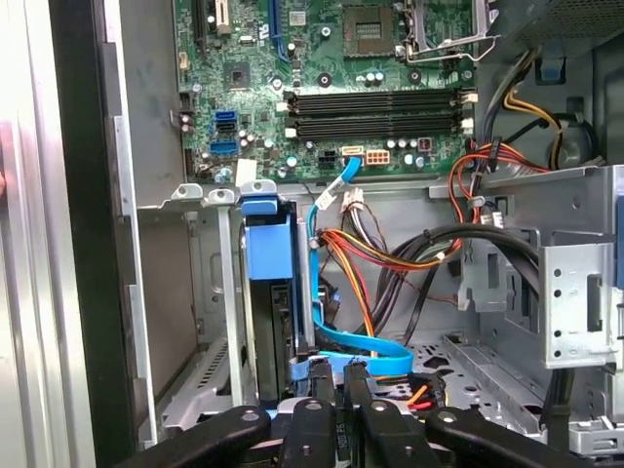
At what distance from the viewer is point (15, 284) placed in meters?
0.346

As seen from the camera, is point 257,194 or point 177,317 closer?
point 257,194

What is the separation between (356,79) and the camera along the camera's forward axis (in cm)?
32.1

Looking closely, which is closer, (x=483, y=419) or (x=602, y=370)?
(x=483, y=419)

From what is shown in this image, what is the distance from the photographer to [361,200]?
326 mm

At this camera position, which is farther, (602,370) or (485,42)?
(485,42)

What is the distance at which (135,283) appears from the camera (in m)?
0.182

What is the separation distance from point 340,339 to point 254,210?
0.349 feet

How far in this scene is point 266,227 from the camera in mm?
187

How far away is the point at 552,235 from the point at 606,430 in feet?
0.347

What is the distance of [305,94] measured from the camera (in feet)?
1.054

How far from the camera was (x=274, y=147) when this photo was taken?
12.71 inches

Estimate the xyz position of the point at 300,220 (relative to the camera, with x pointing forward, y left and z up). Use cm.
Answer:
(20.2, 0.6, 0.9)

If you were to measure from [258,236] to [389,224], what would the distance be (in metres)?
0.180

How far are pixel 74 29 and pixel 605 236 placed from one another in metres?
0.263

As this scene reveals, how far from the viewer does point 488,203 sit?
29.7 cm

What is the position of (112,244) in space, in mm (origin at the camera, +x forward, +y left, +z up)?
(170, 89, -2)
